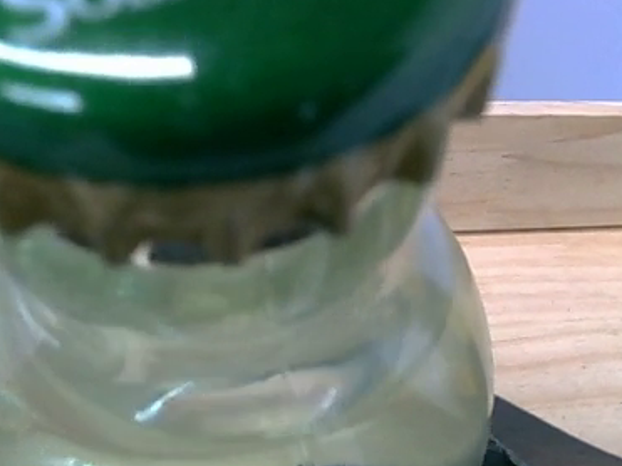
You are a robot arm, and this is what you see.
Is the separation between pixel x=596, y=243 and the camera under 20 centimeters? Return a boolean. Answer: false
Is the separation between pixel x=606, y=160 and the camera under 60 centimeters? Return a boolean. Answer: true
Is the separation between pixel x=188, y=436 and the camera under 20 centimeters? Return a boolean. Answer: true
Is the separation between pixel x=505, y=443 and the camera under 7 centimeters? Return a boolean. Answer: false
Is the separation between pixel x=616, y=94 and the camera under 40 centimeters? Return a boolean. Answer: true
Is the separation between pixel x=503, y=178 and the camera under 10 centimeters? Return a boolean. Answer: false
